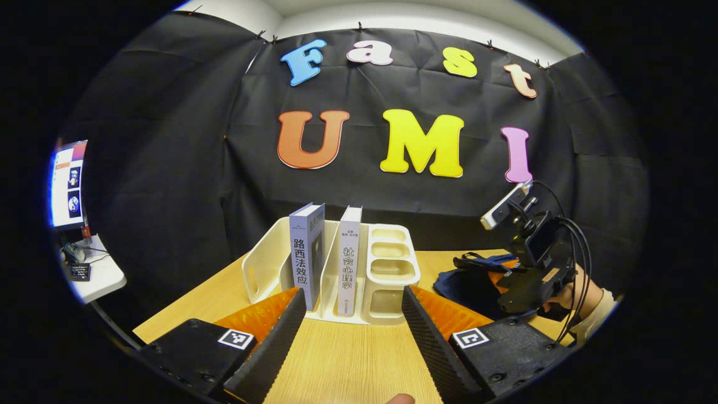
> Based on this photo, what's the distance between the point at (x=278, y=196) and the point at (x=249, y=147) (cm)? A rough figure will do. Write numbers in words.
twenty-seven centimetres
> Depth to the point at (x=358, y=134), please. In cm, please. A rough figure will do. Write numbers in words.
seventy-two centimetres
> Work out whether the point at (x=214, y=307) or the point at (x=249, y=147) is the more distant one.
the point at (x=249, y=147)
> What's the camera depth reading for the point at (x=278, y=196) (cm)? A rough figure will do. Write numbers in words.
seventy-four centimetres
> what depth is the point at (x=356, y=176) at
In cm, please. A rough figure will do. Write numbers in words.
seventy-three centimetres
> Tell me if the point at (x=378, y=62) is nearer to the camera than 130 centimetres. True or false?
true
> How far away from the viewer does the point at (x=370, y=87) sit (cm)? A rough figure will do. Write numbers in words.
seventy centimetres
